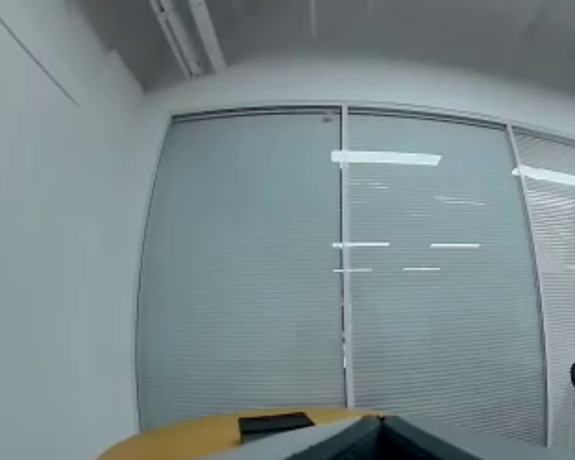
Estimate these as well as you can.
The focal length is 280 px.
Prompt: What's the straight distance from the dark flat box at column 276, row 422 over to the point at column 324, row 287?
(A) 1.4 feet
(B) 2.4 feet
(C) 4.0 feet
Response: (B) 2.4 feet

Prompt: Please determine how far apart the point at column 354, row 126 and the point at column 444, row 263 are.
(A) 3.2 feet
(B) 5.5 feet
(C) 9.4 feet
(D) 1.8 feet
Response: (A) 3.2 feet

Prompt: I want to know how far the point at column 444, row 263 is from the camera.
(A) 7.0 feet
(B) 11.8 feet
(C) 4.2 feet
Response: (C) 4.2 feet

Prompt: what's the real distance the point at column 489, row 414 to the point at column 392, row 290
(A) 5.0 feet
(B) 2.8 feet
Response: (B) 2.8 feet

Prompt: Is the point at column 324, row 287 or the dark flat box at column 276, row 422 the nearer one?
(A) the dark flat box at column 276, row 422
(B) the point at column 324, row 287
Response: (A) the dark flat box at column 276, row 422

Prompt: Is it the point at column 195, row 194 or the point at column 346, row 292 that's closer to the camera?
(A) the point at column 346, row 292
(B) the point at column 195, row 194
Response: (A) the point at column 346, row 292

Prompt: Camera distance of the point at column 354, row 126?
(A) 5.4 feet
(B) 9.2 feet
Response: (A) 5.4 feet

